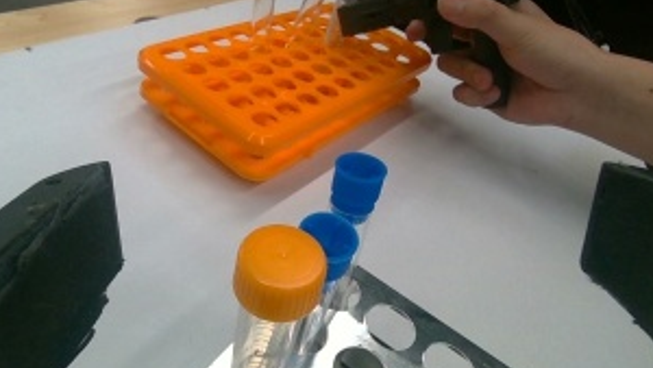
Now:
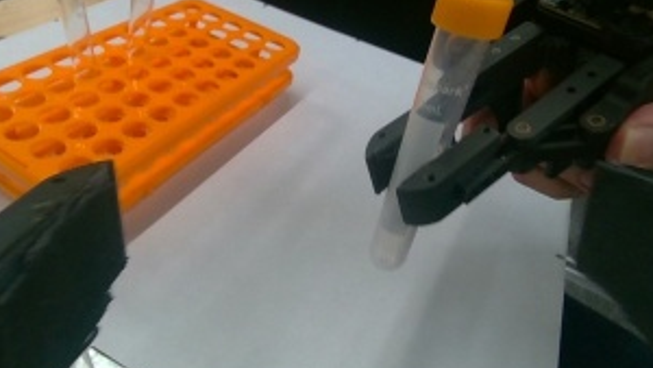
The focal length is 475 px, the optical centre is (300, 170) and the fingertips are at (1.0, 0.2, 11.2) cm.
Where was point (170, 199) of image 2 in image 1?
[319, 167]
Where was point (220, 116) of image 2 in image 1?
[367, 104]
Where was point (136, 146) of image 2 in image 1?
[309, 112]
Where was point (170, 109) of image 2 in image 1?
[333, 89]
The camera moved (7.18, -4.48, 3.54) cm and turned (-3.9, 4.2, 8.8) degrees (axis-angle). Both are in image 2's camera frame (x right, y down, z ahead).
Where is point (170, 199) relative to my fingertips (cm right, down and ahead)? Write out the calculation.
Match in image 1: (319, 167)
Lens distortion: small
Corrected for the turn = (319, 167) rotated by (3.9, -4.2, -8.8) degrees = (281, 135)
Parallax in x = 281 - 170 = 111 px
Pixels from centre = 281 - 300 = -19 px
Depth = (focal length * move right - pixels from centre * move ahead) / parallax = (475 * 7.18 - (-19) * 3.54) / 111 = (3410.5 - (-67.26)) / 111 = 3477.76 / 111 = 31.3 cm
Right of the camera = (x - centre x) * depth / focal length = (170 - 300) * 31.3 / 475 = -8.6 cm
Down from the camera = (y - centre y) * depth / focal length = (199 - 170) * 31.3 / 475 = 1.9 cm
Offset = (right, down, depth) - fingertips = (-8.6, 1.9, 31.3) - (1.0, 0.2, 11.2) = (-9.6, 1.7, 20.1) cm
Is that point where the fingertips would close? no
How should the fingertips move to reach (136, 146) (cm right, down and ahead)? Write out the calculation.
Match in image 1: (309, 112)
Lens distortion: small
Corrected for the turn = (309, 112) rotated by (3.9, -4.2, -8.8) degrees = (263, 81)
Parallax in x = 263 - 136 = 127 px
Pixels from centre = 263 - 300 = -37 px
Depth = (focal length * move right - pixels from centre * move ahead) / parallax = (475 * 7.18 - (-37) * 3.54) / 127 = (3410.5 - (-130.98)) / 127 = 3541.48 / 127 = 27.9 cm
Right of the camera = (x - centre x) * depth / focal length = (136 - 300) * 27.9 / 475 = -9.6 cm
Down from the camera = (y - centre y) * depth / focal length = (146 - 170) * 27.9 / 475 = -1.4 cm
Offset = (right, down, depth) - fingertips = (-9.6, -1.4, 27.9) - (1.0, 0.2, 11.2) = (-10.6, -1.6, 16.7) cm
Is that point where the fingertips would close? no
